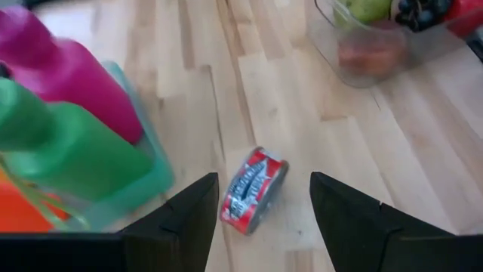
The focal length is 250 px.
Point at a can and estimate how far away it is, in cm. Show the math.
Position in the image: (253, 190)
Opposite edges: (232, 225), (272, 155)
Apparent size = sqrt((272 - 232)^2 + (225 - 155)^2) = 81 px
Real size: about 7.4 cm
Depth = focal length * real size / apparent size = 250 * 7.4 / 81 = 22.8 cm
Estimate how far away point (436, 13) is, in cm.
29.2
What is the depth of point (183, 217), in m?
0.07
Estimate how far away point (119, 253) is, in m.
0.04
